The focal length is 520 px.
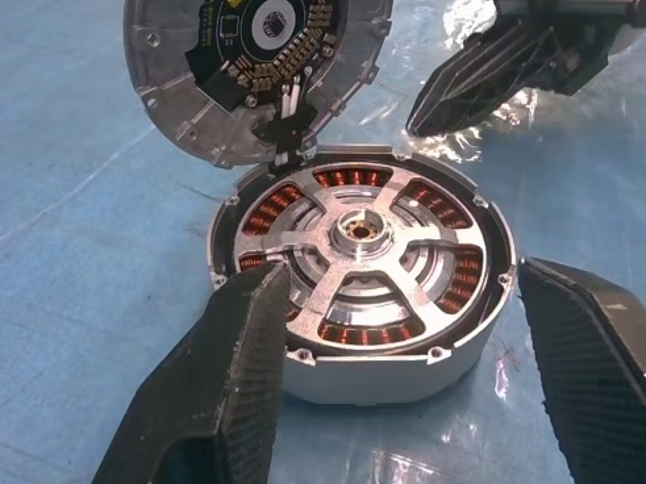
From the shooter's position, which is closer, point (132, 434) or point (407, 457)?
point (132, 434)

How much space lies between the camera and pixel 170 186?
8.72 inches

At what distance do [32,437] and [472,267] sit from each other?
134mm

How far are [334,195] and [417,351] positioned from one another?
0.061 metres

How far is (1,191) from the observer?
21.7 cm

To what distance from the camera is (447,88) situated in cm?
21.6

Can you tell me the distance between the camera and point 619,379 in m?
0.067

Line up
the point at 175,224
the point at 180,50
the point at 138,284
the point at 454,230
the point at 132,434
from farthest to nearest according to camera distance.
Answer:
the point at 175,224
the point at 138,284
the point at 454,230
the point at 180,50
the point at 132,434

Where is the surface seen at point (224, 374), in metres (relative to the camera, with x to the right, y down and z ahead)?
(-0.013, 0.017, 0.069)

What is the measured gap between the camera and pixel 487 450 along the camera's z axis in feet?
0.483

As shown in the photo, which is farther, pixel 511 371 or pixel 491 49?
pixel 491 49

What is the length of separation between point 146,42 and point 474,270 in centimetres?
10.9

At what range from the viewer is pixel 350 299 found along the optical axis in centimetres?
14.6

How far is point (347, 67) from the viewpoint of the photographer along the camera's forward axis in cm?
17.1

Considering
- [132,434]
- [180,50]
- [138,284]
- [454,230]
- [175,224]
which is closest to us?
[132,434]

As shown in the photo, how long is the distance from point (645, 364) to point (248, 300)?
0.187 feet

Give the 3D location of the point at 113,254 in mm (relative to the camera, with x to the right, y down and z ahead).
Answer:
(-77, 5, 194)

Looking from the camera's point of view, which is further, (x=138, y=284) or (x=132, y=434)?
(x=138, y=284)

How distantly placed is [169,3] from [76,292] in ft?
0.345

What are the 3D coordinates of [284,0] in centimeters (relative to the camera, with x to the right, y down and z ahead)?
(-1.1, -7.0, 14.7)

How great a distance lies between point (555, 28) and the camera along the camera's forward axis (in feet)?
0.705

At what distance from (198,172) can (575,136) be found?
19.0 cm

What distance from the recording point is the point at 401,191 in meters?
0.173
